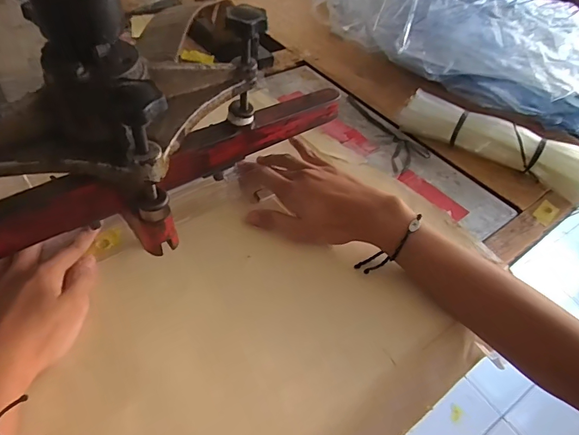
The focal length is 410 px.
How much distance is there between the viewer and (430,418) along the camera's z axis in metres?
1.18

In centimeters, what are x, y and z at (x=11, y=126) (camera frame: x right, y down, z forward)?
(-17.4, -5.7, 25.3)

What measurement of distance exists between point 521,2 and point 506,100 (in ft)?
0.94

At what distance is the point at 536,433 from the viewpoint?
113.9 cm

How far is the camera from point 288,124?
41.7 centimetres

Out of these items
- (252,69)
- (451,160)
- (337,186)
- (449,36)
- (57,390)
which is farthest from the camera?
(449,36)

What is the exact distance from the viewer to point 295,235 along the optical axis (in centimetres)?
40.5

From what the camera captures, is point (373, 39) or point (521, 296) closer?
point (521, 296)

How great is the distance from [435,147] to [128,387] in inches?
18.14

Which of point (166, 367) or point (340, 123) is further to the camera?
point (340, 123)

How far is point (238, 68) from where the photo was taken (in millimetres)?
338

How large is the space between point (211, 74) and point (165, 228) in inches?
5.05

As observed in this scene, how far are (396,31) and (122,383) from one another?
58.1cm

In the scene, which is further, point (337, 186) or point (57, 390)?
point (337, 186)

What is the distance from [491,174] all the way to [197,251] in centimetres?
38.2

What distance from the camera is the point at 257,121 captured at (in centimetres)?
39.1

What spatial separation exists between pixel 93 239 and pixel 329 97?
282 millimetres

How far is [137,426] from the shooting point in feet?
0.97

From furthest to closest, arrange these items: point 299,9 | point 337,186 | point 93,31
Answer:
point 299,9, point 337,186, point 93,31

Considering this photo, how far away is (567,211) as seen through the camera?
50.6cm

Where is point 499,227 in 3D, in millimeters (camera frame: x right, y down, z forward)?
(240, 11, 466)

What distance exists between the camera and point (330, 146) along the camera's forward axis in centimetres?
52.8

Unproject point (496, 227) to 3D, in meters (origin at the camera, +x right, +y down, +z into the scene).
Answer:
(0.236, 0.011, 0.466)
